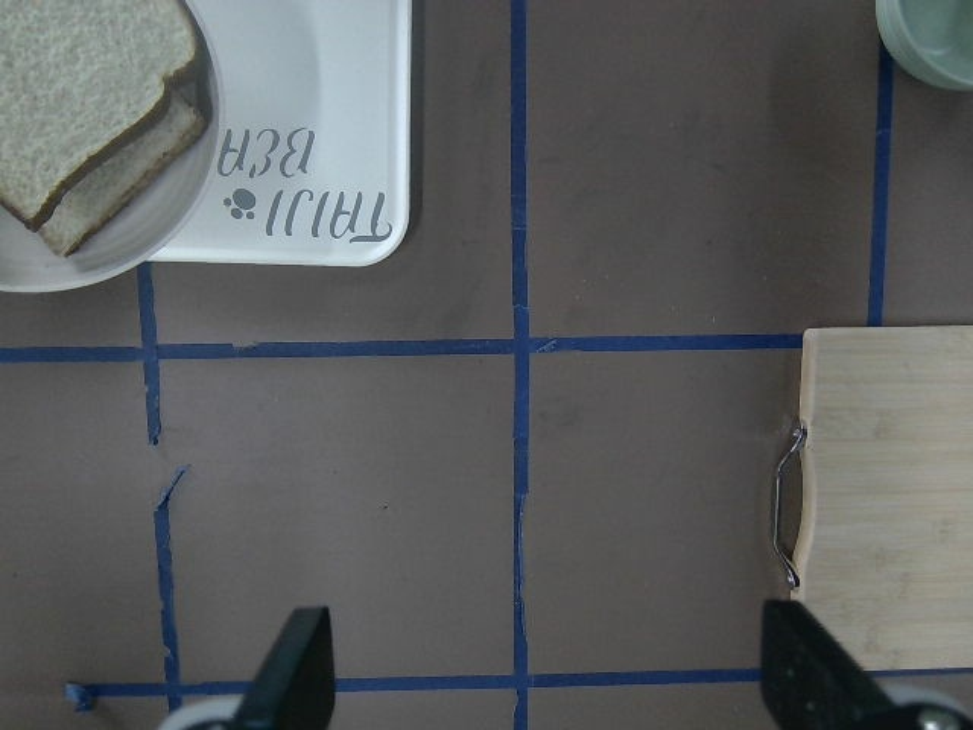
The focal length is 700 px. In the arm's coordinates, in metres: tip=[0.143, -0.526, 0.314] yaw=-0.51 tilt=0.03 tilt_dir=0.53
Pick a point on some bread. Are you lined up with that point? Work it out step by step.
Bread: at (119, 178)
Where the gripper would land: (502, 419)
Error right in the image ≈ -0.191 m
Error up in the image ≈ 0.141 m
Image right, in the arm's axes = (cos(yaw), sin(yaw)) = (cos(-0.51), sin(-0.51)) = (0.873, -0.488)
Image up, in the arm's axes = (-sin(yaw), cos(yaw)) = (0.488, 0.873)
Move = error right * image right + error up * image up = -0.191 * (0.873, -0.488) + 0.141 * (0.488, 0.873) = (-0.098, 0.216) m
Target = tip + move = (0.143, -0.526) + (-0.098, 0.216) = (0.045, -0.310) m
Length of the move = sqrt((-0.098)^2 + 0.216^2) = 0.237 m
Lined up (within 0.02 m)? 0.237 >= 0.02, so no
